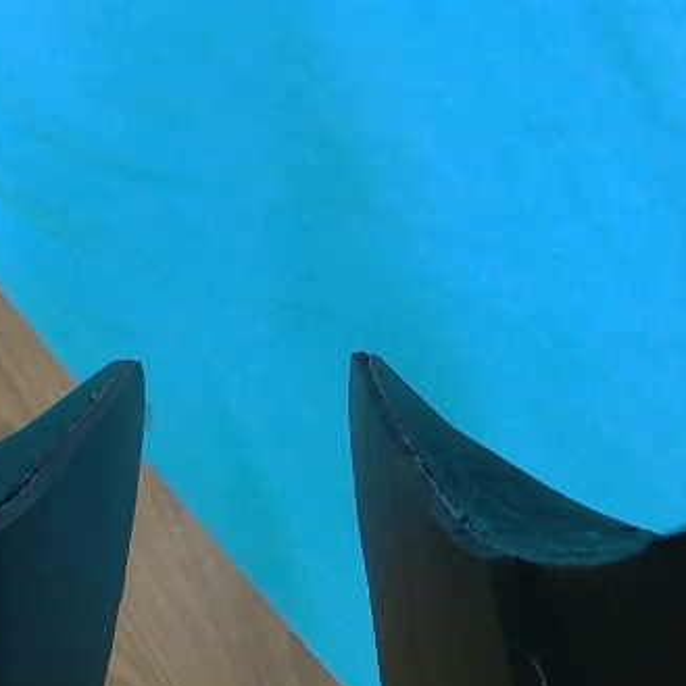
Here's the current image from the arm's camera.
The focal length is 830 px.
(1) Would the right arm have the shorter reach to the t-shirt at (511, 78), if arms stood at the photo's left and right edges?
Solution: yes
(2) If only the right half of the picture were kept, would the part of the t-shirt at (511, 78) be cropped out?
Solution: no
